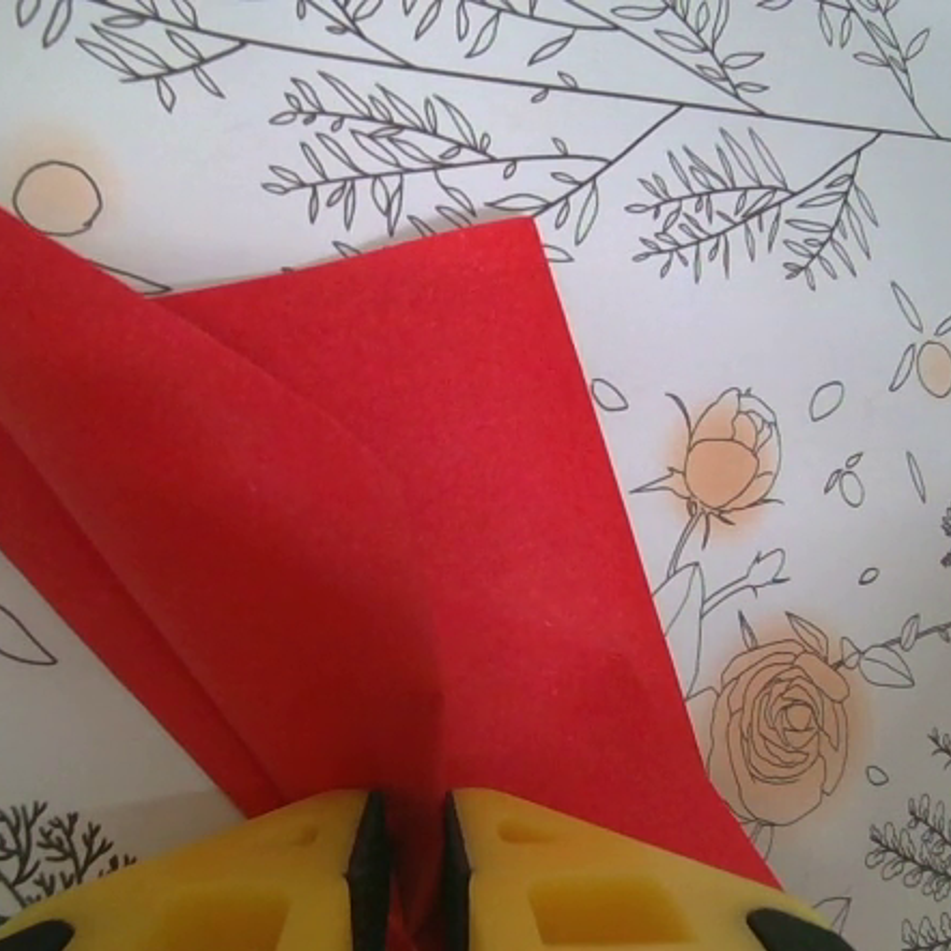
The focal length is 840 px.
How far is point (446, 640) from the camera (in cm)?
9.7
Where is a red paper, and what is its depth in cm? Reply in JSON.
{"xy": [315, 495], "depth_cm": 8.8}
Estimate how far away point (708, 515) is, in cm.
11.6
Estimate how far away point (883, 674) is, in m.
0.13
